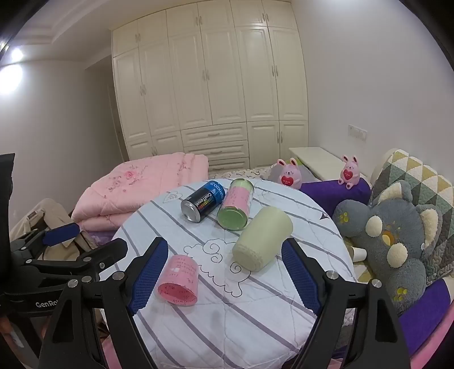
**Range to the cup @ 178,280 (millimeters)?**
212 millimeters.

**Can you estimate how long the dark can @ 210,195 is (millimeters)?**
122 millimeters.

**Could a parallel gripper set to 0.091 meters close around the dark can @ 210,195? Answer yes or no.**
Yes.

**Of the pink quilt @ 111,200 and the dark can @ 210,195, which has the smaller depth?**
The dark can.

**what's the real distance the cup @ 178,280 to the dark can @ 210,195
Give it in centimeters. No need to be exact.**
25 centimeters.

